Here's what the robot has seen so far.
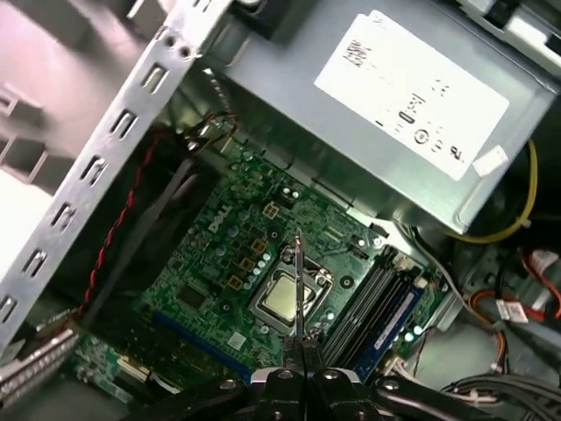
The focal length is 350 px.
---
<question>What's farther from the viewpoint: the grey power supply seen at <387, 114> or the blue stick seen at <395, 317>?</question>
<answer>blue stick</answer>
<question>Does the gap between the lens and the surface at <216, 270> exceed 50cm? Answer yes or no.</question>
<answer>No.</answer>
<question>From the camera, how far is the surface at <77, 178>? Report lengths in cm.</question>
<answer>13.6</answer>
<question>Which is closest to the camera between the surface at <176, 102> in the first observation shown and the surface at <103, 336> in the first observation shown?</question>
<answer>surface at <176, 102> in the first observation shown</answer>
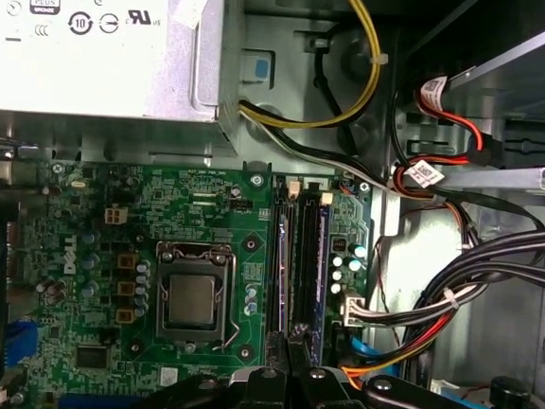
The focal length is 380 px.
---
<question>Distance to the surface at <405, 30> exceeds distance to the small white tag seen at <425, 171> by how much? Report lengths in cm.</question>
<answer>7.5</answer>
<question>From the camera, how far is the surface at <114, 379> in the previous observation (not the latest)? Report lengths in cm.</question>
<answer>29.5</answer>
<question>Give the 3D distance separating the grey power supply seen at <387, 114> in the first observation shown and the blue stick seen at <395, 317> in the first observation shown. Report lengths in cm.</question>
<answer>18.8</answer>
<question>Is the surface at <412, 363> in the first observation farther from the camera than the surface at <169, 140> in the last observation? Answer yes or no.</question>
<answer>Yes.</answer>
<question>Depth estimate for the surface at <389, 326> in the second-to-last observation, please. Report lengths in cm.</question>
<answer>28.3</answer>
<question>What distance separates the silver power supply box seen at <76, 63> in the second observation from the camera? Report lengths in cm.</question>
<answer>10.6</answer>
